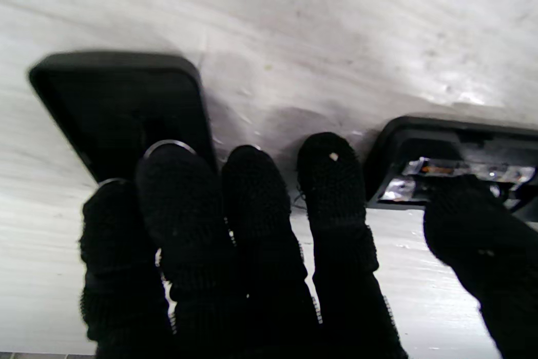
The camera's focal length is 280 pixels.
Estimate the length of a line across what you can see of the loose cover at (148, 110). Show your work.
Real size ≈ 4.0 cm
Edges: (53, 120), (204, 105)
Size in the image = √((204 − 53)² + (120 − 105)²) = 152 px
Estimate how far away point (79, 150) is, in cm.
7.3
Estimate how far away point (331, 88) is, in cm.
7.5
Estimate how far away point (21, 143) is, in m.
0.084
